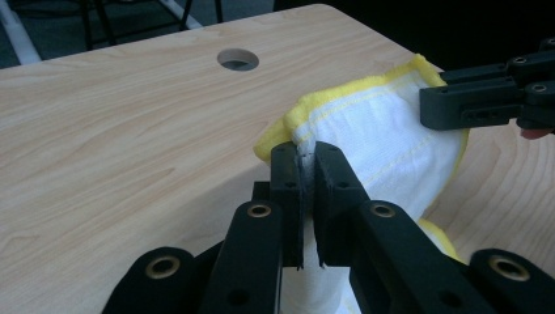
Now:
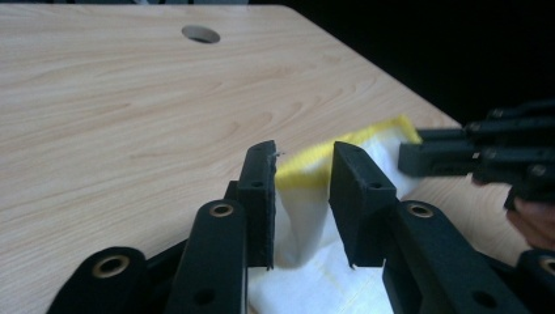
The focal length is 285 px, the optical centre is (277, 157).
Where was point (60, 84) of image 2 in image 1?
[102, 154]
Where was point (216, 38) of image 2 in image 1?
[255, 61]
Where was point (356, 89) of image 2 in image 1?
hidden
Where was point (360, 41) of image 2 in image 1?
[411, 32]
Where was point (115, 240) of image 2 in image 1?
out of view
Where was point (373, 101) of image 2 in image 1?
hidden
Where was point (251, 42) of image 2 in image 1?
[293, 59]
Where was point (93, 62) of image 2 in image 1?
[132, 118]
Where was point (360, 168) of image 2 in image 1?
on the gripper
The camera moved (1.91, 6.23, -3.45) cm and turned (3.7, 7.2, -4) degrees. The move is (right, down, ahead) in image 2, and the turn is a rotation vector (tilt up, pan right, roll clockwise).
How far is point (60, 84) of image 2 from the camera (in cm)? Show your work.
In image 1: (102, 154)
Lens distortion: small
With the camera's turn undone = (102, 154) rotated by (-3.7, -7.2, 4) degrees = (48, 158)
Disparity in y = 158 - 84 = 74 px
Pixels from centre = 158 - 157 = 1 px
Depth = (focal length × move down - pixels from centre × move ahead) / disparity = (285 × 6.23 - 1 × (-3.45)) / 74 = (1775.55 - (-3.45)) / 74 = 1779 / 74 = 24.0 cm
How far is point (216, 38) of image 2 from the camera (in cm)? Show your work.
In image 1: (255, 61)
Lens distortion: small
With the camera's turn undone = (255, 61) rotated by (-3.7, -7.2, 4) degrees = (225, 77)
Disparity in y = 77 - 38 = 39 px
Pixels from centre = 77 - 157 = -80 px
Depth = (focal length × move down - pixels from centre × move ahead) / disparity = (285 × 6.23 - (-80) × (-3.45)) / 39 = (1775.55 - 276) / 39 = 1499.55 / 39 = 38.4 cm
